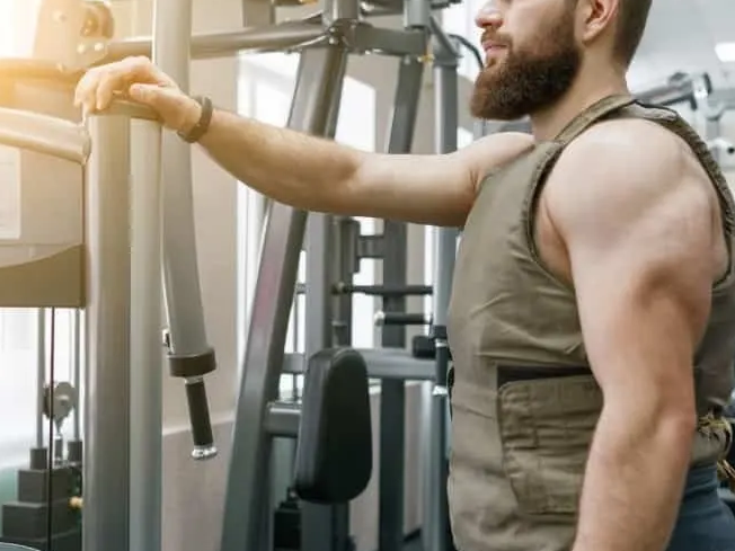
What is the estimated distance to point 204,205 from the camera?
3.19m

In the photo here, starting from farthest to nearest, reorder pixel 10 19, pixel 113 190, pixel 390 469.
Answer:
pixel 390 469 → pixel 10 19 → pixel 113 190

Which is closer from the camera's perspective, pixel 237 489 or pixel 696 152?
pixel 696 152

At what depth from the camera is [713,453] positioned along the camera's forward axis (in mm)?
1185

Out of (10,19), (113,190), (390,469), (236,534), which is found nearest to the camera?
(113,190)

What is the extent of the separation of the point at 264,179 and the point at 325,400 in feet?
1.91

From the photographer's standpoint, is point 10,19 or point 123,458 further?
point 10,19

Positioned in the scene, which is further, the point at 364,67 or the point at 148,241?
the point at 364,67

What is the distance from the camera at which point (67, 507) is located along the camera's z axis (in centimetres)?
235

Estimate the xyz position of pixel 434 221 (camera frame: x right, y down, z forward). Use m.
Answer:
(0.09, -0.07, 1.51)

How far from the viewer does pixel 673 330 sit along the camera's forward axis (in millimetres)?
1051

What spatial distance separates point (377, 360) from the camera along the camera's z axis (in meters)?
3.03

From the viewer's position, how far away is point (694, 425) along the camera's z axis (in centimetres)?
108

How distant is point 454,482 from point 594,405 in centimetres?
20

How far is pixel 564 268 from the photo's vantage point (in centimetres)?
113

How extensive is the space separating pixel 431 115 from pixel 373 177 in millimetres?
3460

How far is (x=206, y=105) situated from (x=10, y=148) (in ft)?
0.97

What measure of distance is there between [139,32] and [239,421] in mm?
1123

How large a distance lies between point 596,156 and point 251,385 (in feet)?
4.72

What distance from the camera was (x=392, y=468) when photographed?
3.76m

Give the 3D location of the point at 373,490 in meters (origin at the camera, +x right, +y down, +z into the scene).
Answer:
(0.03, 0.88, 4.42)

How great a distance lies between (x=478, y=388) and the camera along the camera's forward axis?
1.18 metres

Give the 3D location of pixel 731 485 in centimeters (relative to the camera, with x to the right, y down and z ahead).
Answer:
(44, 26, 131)
